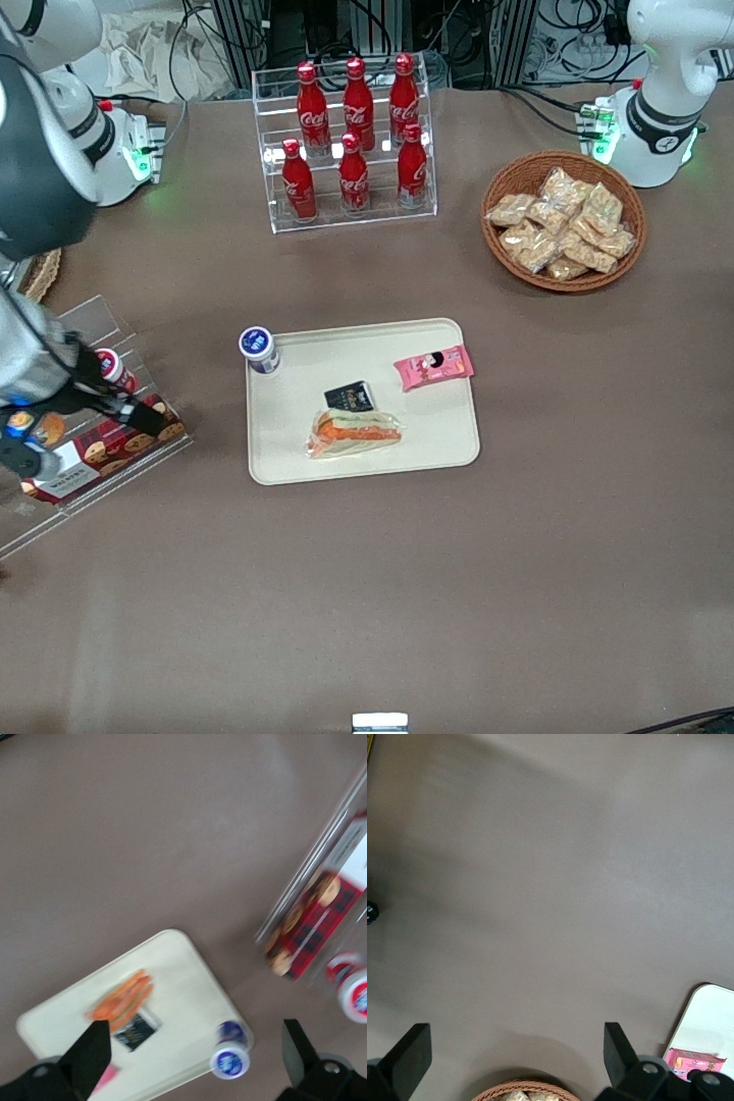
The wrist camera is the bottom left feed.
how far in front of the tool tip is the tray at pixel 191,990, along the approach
35.6cm ahead.
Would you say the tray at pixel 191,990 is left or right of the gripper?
Left, judging by the image.
